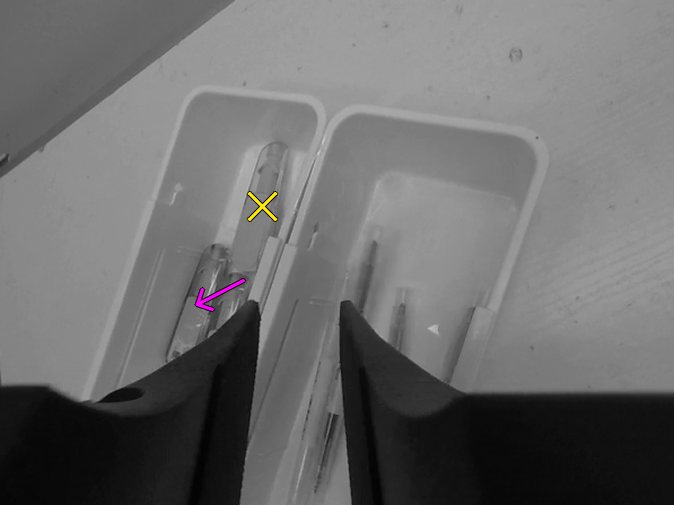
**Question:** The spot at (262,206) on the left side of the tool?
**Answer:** yes

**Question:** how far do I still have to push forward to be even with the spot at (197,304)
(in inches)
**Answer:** 3.3 inches

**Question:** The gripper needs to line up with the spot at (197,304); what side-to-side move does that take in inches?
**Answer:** left 2.7 inches

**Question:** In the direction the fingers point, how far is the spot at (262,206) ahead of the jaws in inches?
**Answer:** 5.0 inches

